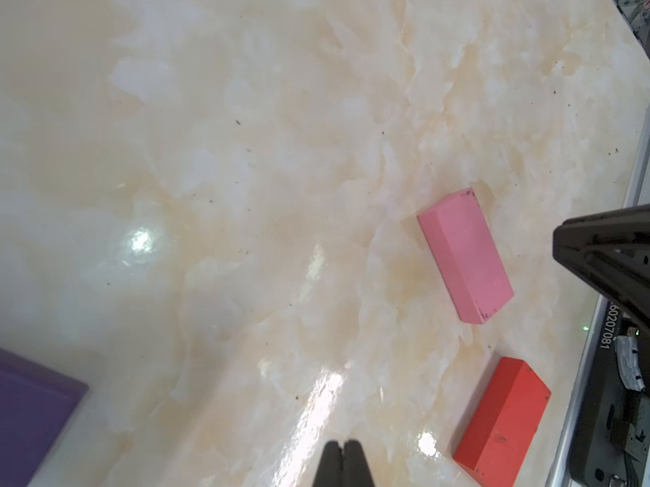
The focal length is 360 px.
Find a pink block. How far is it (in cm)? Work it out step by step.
Position in the image: (453, 225)
Edges: (443, 199), (492, 315)
Apparent span = √((492 - 443)² + (315 - 199)²) = 126 px
Real span ≈ 6.1 cm
Depth = focal length × real span / apparent span = 360 × 6.1 / 126 = 17.4 cm
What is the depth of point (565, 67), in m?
0.248
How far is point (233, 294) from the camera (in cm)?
13.9
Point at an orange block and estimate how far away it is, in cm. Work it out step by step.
Position in the image: (495, 442)
Edges: (478, 482), (532, 370)
Apparent span = √((532 - 478)² + (482 - 370)²) = 124 px
Real span ≈ 6.2 cm
Depth = focal length × real span / apparent span = 360 × 6.2 / 124 = 18.0 cm
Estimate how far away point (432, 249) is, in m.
0.185
